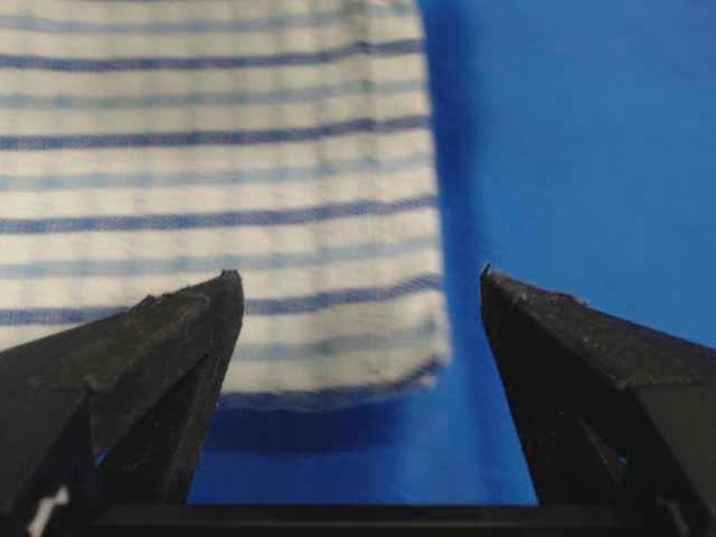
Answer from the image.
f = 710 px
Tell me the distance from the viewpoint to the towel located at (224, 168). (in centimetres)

20.9

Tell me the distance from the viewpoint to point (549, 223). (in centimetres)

21.6

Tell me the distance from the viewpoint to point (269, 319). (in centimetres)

19.2

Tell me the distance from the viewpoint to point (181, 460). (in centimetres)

12.7

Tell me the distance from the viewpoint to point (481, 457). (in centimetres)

19.0

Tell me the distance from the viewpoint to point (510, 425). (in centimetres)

19.3

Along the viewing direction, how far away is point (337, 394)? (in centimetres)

18.2

